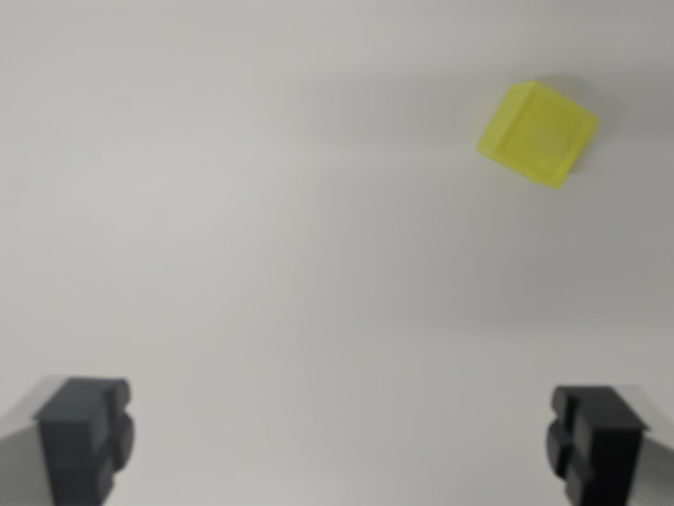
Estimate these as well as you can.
For the yellow cube versus the white counter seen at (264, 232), closer to the camera is the yellow cube.
The yellow cube seen at (536, 133) and the white counter are 217 millimeters apart.
Width-wise, the yellow cube comes in at 64 millimeters.
